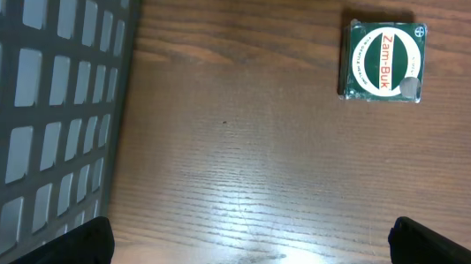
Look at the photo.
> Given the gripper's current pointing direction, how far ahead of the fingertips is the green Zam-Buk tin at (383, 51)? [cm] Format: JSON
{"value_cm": 16.8}
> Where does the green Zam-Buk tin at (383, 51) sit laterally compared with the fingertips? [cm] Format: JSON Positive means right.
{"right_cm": 11.0}
